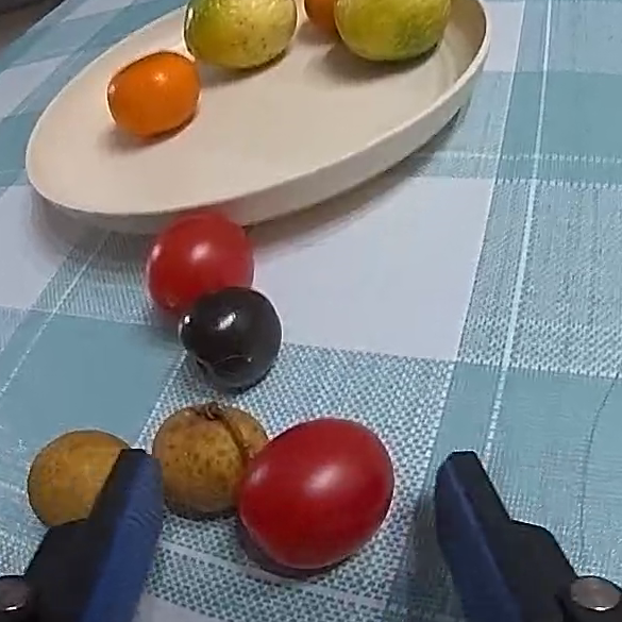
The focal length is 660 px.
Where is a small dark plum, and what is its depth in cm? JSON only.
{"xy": [231, 335], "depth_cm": 15.5}
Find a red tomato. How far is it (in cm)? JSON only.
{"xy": [316, 494], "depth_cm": 11.7}
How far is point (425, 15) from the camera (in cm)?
22.9
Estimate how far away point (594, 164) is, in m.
0.19
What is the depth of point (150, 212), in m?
0.19
